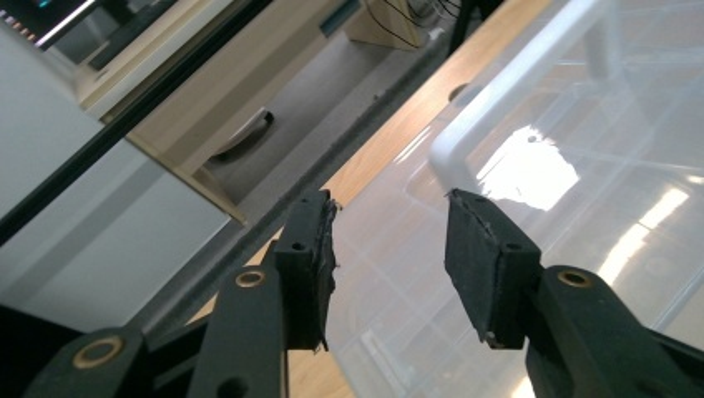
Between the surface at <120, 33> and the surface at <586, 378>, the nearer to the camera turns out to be the surface at <586, 378>.
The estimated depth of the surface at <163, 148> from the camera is 1.30 meters.
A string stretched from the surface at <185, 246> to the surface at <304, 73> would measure 1.21 meters.
